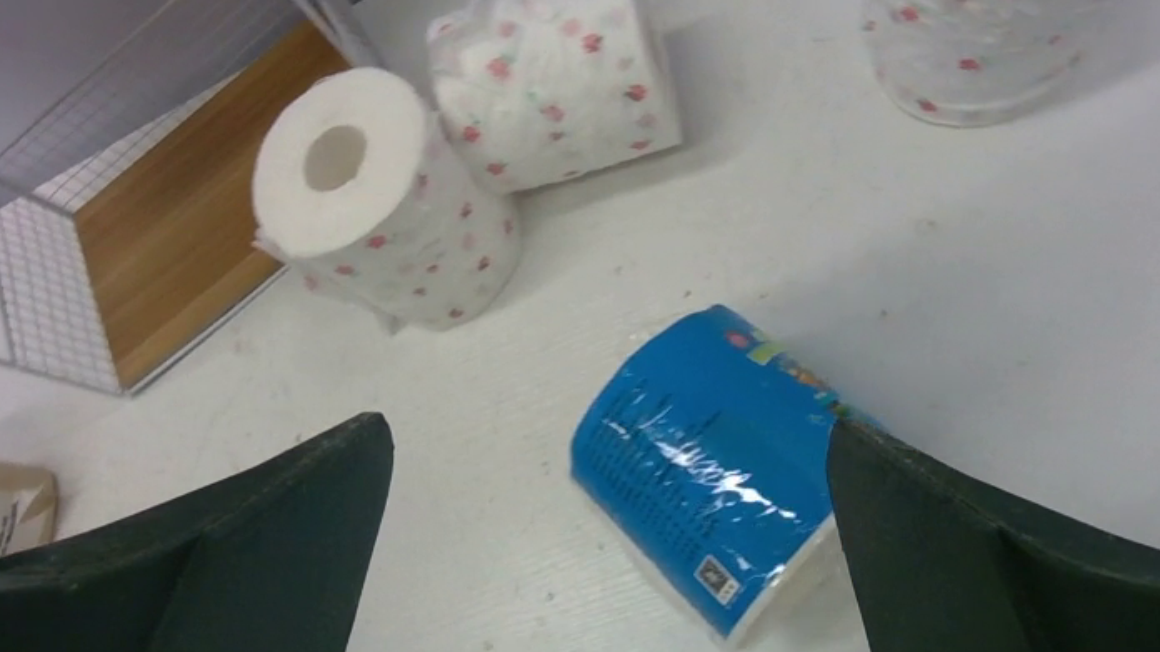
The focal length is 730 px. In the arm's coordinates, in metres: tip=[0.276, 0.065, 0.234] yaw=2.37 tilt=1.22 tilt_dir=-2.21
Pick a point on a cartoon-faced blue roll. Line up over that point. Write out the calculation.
Cartoon-faced blue roll: at (702, 432)
Where the gripper would land: (727, 495)
Gap right in the picture ≈ -0.008 m
Gap up in the picture ≈ 0.023 m
Picture right, in the arm's axes = (cos(yaw), sin(yaw)) = (cos(2.37), sin(2.37)) = (-0.717, 0.697)
Picture up, in the arm's axes = (-sin(yaw), cos(yaw)) = (-0.697, -0.717)
Move = gap right × picture right + gap up × picture up = -0.008 × (-0.717, 0.697) + 0.023 × (-0.697, -0.717) = (-0.010, -0.022) m
Target = tip + move = (0.276, 0.065) + (-0.010, -0.022) = (0.266, 0.043) m
Distance to move = √((-0.010)² + (-0.022)²) = 0.024 m
Already lined up (within 0.02 m)? 0.024 ≥ 0.02, so no
